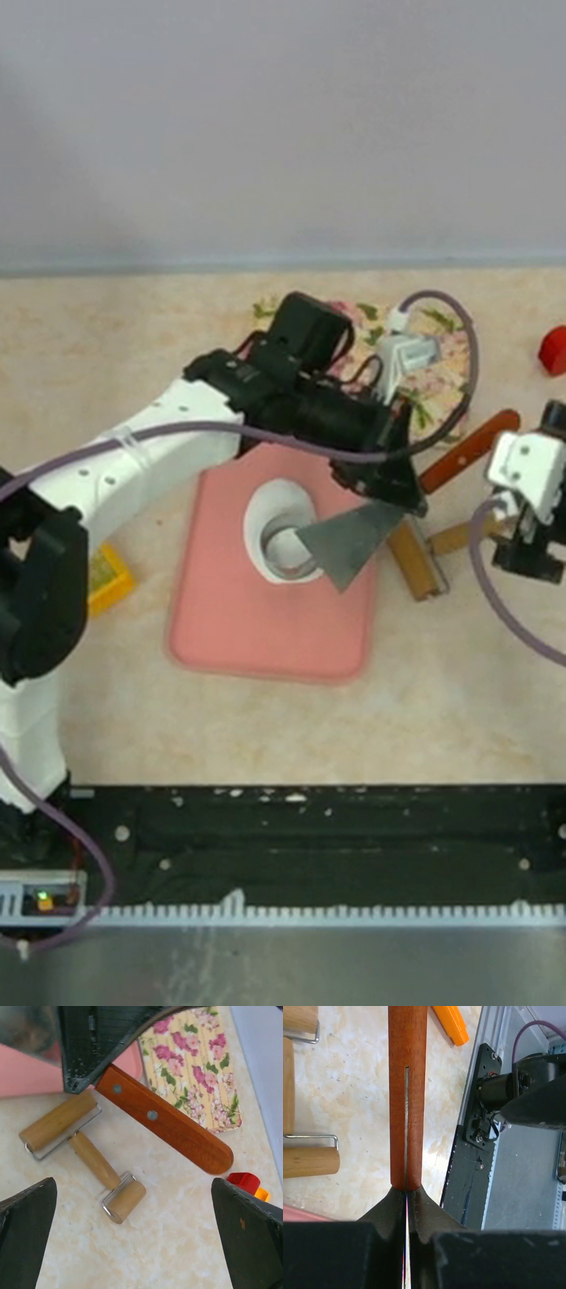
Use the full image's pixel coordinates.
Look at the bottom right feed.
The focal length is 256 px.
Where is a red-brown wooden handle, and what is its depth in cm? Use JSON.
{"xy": [407, 1094], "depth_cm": 9.8}
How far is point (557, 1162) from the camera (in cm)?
71.9
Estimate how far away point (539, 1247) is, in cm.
3.2
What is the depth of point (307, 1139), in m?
0.273
